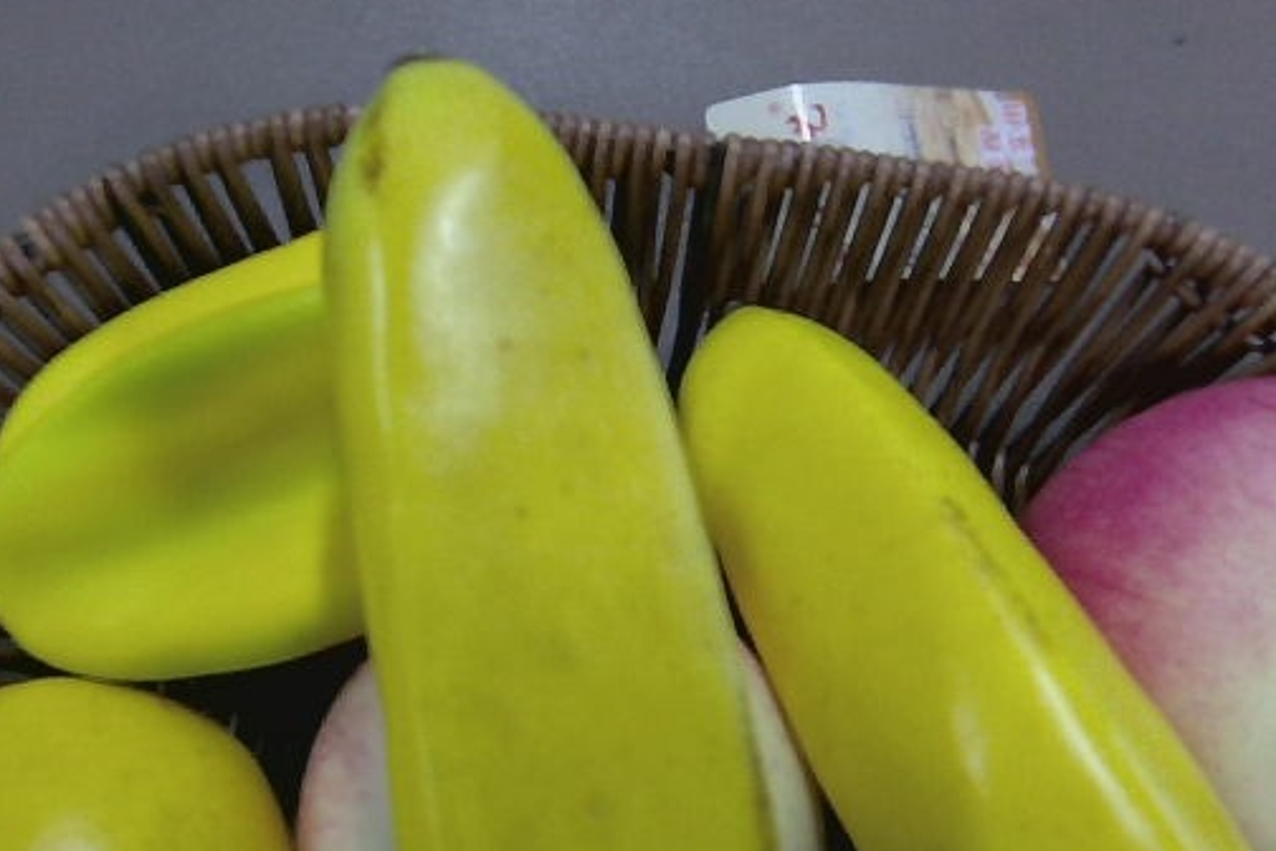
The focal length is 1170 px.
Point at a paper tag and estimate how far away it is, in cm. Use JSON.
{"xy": [975, 127], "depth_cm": 24.3}
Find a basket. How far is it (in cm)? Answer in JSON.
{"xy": [1031, 305], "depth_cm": 21.0}
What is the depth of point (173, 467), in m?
0.166
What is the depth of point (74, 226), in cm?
19.5
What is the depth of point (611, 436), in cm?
12.9
